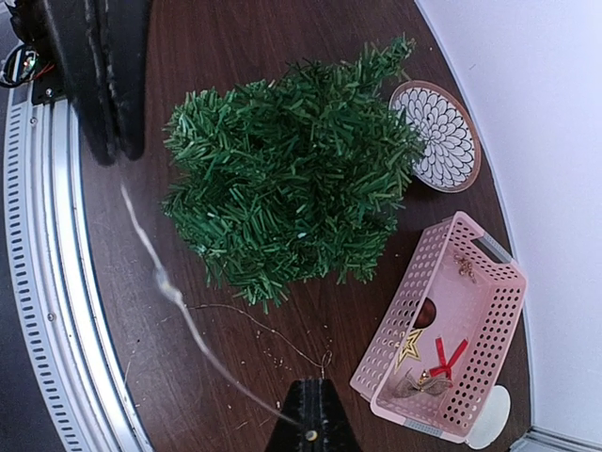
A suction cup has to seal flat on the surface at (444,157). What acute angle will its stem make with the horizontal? 87 degrees
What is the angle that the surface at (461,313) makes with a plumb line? 89 degrees
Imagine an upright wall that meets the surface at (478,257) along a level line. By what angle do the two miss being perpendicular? 83 degrees
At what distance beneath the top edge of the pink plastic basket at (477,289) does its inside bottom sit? 3.1 in
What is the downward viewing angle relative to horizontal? 70 degrees
